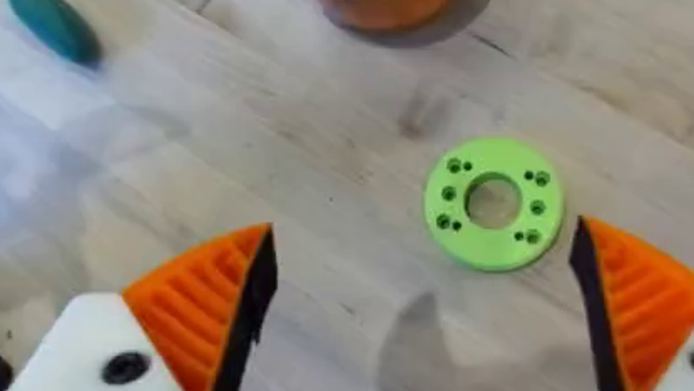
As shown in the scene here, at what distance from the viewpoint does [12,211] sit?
49.6cm

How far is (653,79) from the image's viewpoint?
1.301ft

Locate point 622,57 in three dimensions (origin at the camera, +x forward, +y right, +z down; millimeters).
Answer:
(405, 190, -96)

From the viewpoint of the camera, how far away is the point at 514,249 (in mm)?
377

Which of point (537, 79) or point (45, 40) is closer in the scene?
point (537, 79)

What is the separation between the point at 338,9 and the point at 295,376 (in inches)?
9.71

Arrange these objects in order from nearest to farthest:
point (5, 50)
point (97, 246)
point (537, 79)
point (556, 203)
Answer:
1. point (556, 203)
2. point (537, 79)
3. point (97, 246)
4. point (5, 50)

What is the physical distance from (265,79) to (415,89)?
115 mm

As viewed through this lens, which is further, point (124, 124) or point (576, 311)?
point (124, 124)

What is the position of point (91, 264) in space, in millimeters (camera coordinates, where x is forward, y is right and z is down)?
(471, -186, 51)

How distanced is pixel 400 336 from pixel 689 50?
276 millimetres

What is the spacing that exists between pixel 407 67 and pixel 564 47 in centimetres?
11.2

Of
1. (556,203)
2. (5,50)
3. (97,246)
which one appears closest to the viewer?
(556,203)

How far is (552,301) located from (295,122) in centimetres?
22.1

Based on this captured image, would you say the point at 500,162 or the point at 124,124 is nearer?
the point at 500,162

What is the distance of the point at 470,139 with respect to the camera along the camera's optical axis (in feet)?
1.37

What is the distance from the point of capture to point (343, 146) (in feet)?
1.45

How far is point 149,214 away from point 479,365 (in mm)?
261

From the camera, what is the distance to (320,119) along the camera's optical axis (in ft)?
1.48

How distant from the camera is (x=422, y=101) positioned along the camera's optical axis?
1.423 ft

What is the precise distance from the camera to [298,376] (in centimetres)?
41.5

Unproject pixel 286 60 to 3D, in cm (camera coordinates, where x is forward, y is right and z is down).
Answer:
(46.6, -4.4, -10.1)

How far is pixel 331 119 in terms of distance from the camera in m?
0.45
